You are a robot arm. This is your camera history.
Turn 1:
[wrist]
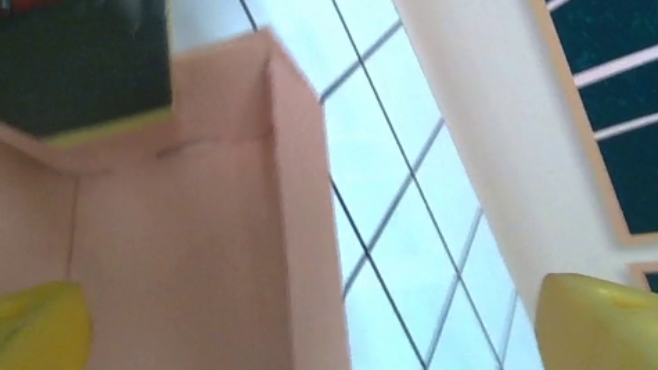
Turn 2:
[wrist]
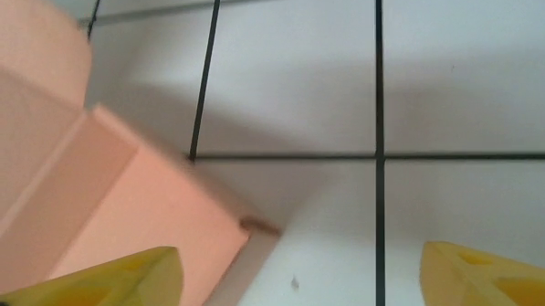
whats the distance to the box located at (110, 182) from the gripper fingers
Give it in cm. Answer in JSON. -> {"estimate_cm": 15.2}
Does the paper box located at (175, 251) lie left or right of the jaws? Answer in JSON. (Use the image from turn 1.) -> {"estimate": "left"}
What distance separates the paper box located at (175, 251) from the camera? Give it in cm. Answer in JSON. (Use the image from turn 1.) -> {"estimate_cm": 18.1}
